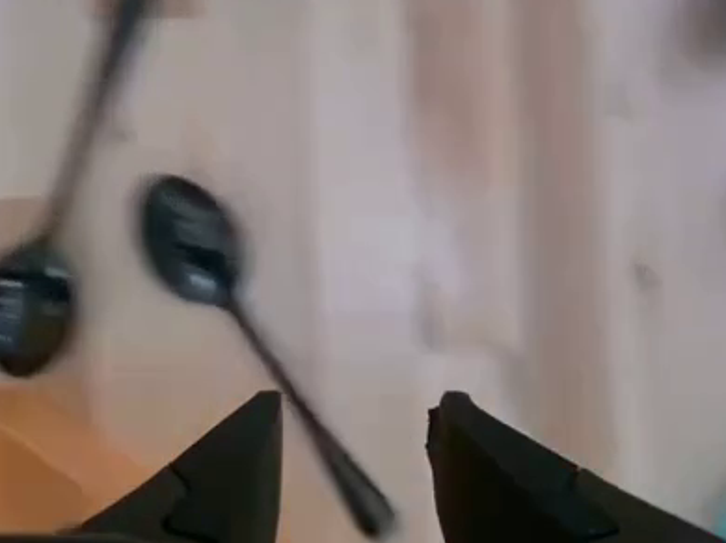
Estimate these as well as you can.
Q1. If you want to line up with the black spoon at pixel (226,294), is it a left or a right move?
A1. The black spoon at pixel (226,294)? left.

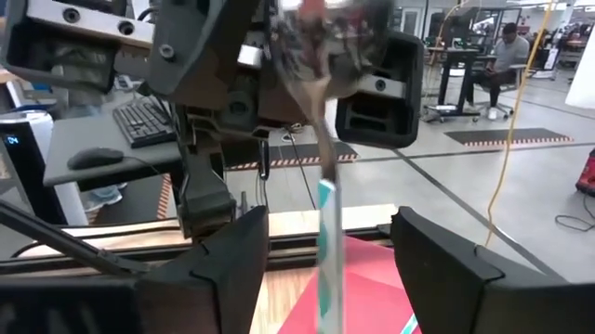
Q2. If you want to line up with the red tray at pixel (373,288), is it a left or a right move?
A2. The red tray at pixel (373,288)? right.

